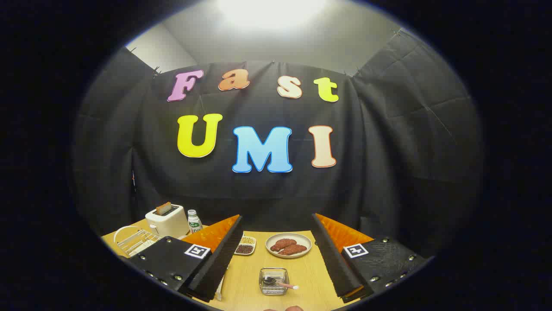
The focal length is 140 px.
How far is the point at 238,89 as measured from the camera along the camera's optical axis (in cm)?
74.9

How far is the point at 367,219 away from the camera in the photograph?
28.00 inches

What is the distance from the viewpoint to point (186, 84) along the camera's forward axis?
0.681 meters

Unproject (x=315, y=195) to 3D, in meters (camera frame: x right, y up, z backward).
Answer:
(0.216, -0.236, -0.809)

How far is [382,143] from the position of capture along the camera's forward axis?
713mm

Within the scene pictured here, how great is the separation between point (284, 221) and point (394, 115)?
1.017 m

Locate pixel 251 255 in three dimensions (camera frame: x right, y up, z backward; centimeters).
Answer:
(-11.4, -43.0, -43.0)

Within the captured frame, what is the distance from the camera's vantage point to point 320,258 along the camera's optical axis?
15.78 inches

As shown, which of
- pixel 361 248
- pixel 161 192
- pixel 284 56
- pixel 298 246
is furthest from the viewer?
pixel 284 56

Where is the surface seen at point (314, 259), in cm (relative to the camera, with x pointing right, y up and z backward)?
(13.3, -43.1, -40.2)

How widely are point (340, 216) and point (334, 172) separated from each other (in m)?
0.350

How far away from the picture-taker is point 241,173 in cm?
75.4

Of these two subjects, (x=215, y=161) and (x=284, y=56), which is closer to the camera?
(x=215, y=161)

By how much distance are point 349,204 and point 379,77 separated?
106.4 centimetres

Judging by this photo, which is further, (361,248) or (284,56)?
(284,56)

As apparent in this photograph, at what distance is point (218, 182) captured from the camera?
2.407ft

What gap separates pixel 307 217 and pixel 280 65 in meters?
1.190

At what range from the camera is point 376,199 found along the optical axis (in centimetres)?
69.1

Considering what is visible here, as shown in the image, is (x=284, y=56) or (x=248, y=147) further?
(x=284, y=56)

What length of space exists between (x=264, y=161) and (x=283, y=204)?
304mm

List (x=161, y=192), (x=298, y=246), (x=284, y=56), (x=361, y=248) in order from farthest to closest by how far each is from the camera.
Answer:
(x=284, y=56), (x=161, y=192), (x=298, y=246), (x=361, y=248)

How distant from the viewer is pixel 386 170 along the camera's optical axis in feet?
2.202

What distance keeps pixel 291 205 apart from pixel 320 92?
864 mm
